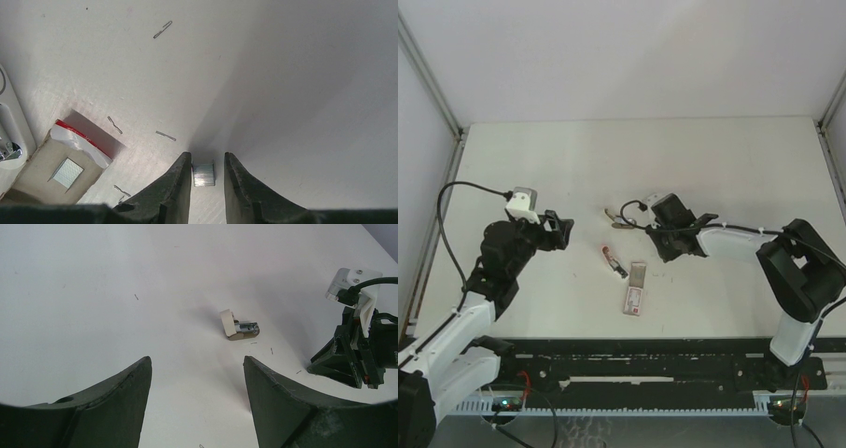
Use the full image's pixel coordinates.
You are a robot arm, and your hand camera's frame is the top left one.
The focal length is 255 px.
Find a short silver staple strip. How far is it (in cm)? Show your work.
Position in the image: (204, 175)
Opposite edges: (202, 163), (205, 186)
Apparent span = √((205 - 202)² + (186 - 163)²) = 23 px
Physical span ≈ 1.5 cm
Depth = focal length × physical span / apparent span = 255 × 1.5 / 23 = 16.6 cm
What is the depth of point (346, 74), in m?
0.136
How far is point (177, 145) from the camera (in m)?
0.151
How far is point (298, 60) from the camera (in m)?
0.134
